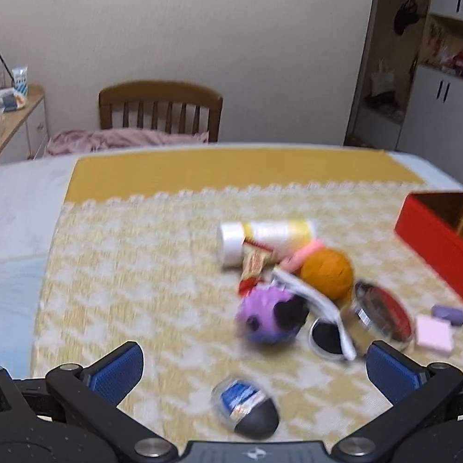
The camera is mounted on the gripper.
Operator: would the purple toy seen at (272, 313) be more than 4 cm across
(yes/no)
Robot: yes
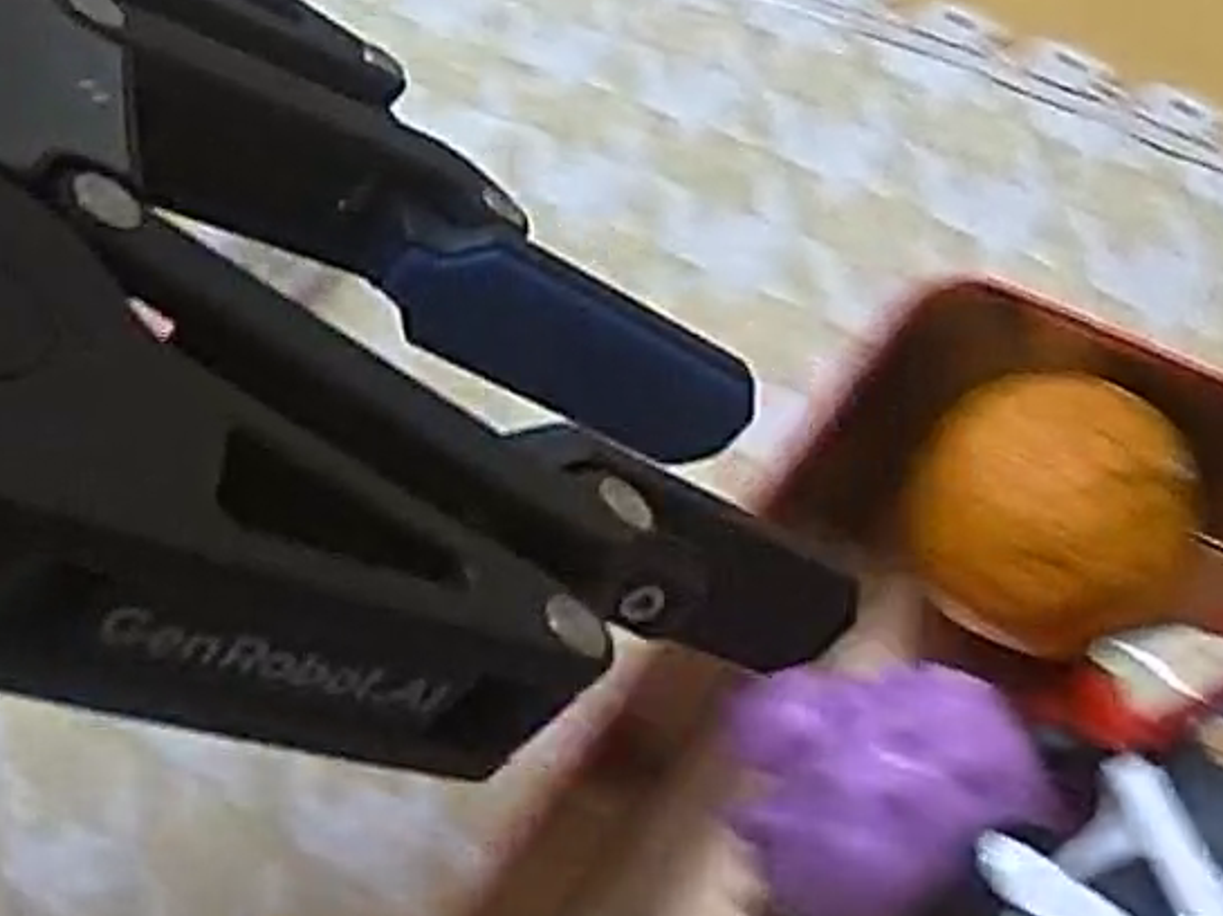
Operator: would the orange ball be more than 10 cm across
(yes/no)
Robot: no
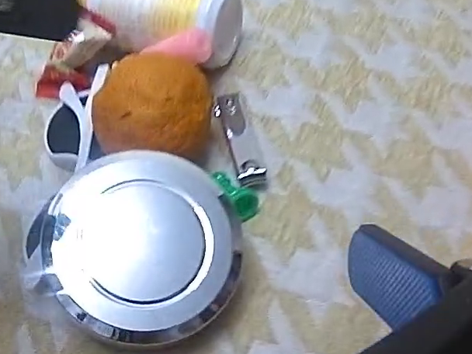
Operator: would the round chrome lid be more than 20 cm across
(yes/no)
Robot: no
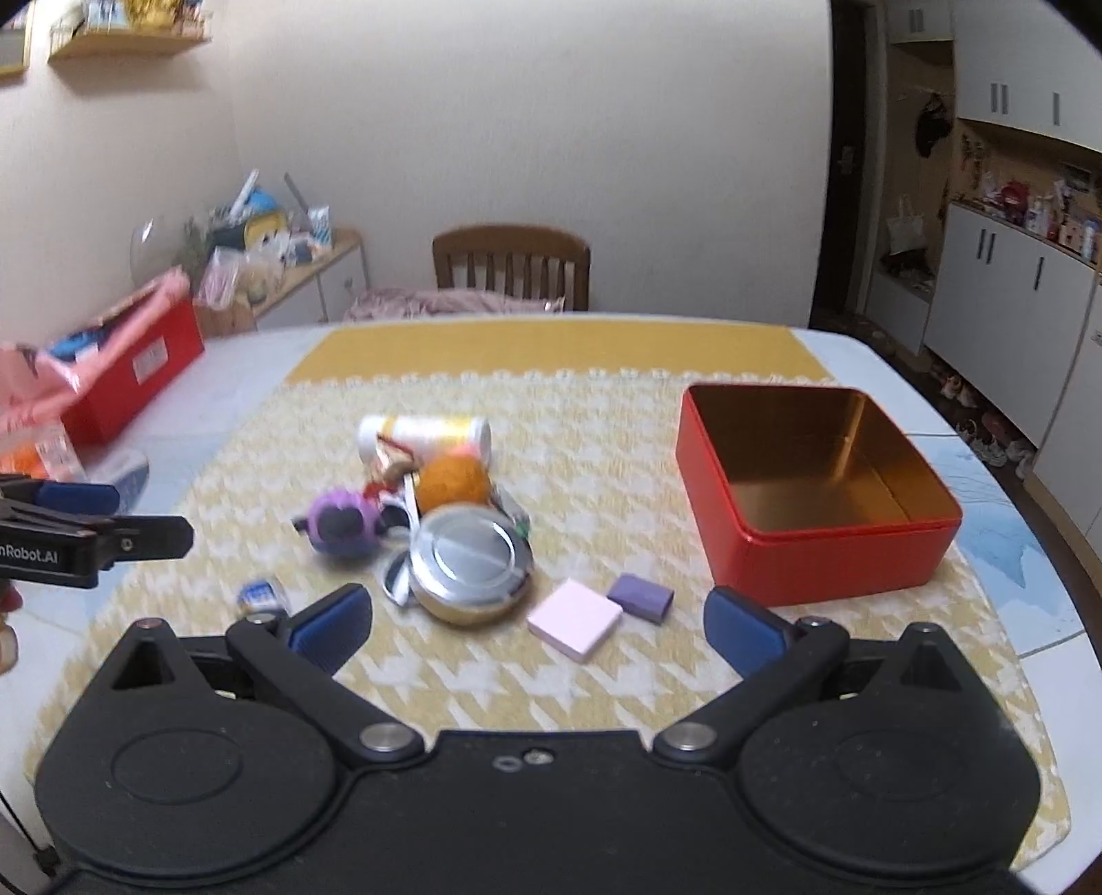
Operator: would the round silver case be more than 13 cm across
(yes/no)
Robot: no
